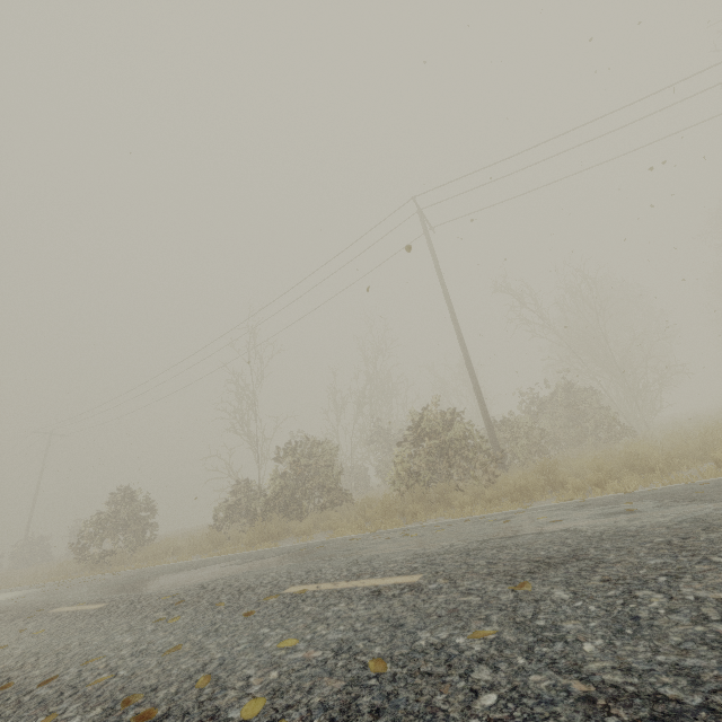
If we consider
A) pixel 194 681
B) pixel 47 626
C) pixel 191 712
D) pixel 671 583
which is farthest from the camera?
pixel 47 626

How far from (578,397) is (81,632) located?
56.8ft

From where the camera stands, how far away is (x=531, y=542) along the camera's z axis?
3412 millimetres

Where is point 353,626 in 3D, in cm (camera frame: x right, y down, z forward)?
(-5, 176, 240)

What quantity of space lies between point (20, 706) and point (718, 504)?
566cm

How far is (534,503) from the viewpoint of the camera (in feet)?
23.5

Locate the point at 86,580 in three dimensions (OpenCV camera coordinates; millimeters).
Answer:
(-7597, 6069, 9984)

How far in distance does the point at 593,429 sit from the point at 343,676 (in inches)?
637

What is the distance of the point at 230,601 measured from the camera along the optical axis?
148 inches

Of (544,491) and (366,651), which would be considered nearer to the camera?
(366,651)

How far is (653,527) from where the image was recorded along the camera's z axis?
3012mm

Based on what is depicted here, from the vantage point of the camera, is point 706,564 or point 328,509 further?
point 328,509

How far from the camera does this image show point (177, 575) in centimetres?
653

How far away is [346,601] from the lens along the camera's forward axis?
2.91 m

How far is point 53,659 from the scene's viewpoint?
323 cm

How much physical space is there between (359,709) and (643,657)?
1183 millimetres

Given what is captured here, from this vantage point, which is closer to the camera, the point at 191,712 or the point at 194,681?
the point at 191,712

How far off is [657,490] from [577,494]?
2.11 m

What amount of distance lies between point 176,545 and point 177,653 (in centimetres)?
1419

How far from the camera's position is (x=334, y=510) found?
1236cm

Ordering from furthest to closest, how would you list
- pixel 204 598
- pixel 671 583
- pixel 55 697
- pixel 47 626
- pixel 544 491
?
1. pixel 544 491
2. pixel 47 626
3. pixel 204 598
4. pixel 55 697
5. pixel 671 583

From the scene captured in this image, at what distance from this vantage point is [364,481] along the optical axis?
22531 millimetres

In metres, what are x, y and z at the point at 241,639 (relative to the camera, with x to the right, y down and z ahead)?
(-0.87, 2.04, 2.65)
